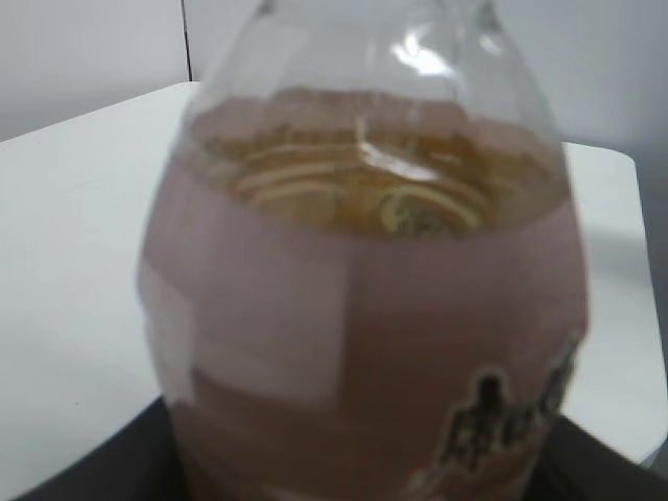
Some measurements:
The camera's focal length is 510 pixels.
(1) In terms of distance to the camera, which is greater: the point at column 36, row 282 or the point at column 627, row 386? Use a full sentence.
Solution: From the camera's viewpoint, the farther of the point at column 36, row 282 and the point at column 627, row 386 is the point at column 36, row 282.
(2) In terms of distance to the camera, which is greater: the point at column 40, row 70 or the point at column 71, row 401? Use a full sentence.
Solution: From the camera's viewpoint, the farther of the point at column 40, row 70 and the point at column 71, row 401 is the point at column 40, row 70.
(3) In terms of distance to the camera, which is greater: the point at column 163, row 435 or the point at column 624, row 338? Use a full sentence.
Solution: From the camera's viewpoint, the farther of the point at column 163, row 435 and the point at column 624, row 338 is the point at column 624, row 338.
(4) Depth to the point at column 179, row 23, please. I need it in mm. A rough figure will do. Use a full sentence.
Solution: The camera is separated from the point at column 179, row 23 by 545 mm.
